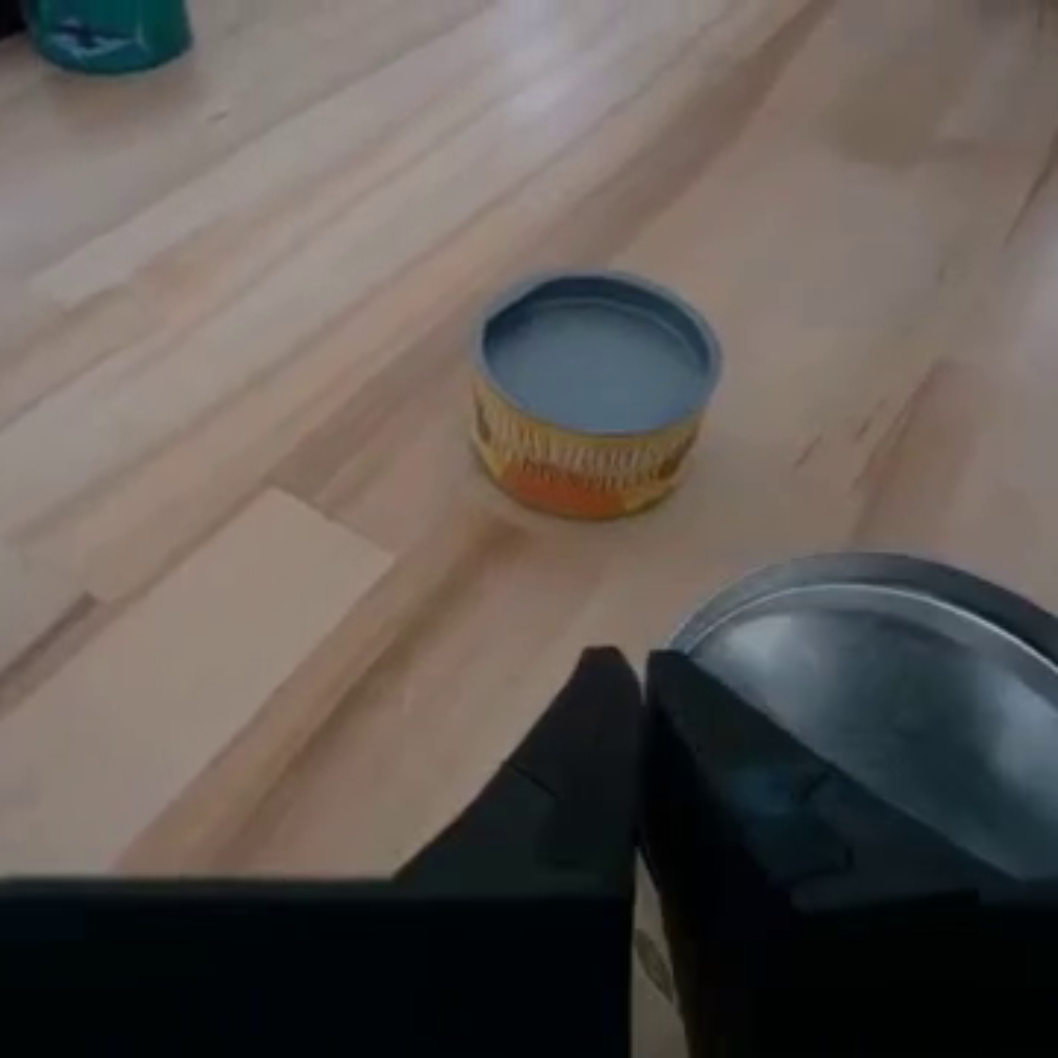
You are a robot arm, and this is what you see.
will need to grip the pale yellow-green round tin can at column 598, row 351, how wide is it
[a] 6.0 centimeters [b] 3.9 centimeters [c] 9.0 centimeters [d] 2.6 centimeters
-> a
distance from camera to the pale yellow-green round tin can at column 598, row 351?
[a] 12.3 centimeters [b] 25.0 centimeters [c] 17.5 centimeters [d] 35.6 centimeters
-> b
